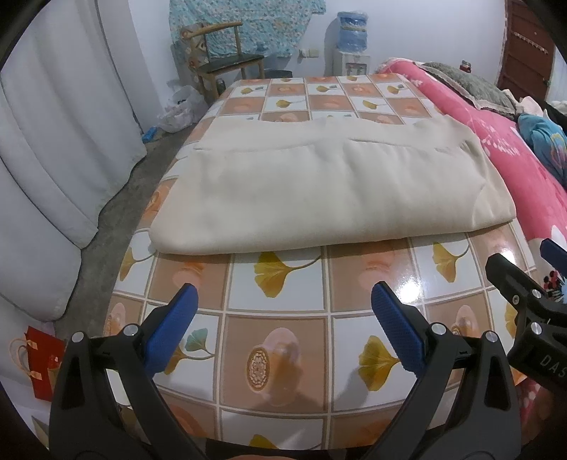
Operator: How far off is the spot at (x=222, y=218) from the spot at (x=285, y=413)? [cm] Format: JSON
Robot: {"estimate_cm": 20.5}
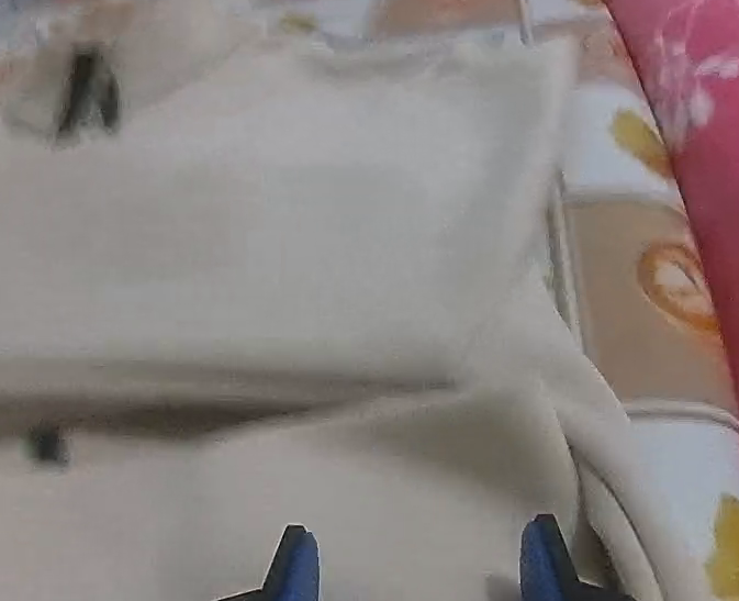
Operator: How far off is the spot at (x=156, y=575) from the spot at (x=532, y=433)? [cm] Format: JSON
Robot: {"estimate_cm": 10.5}
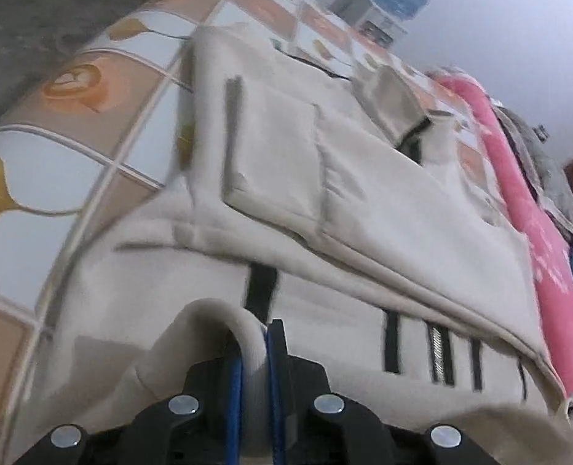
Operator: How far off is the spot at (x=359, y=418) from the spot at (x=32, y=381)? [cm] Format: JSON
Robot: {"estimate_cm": 12.5}
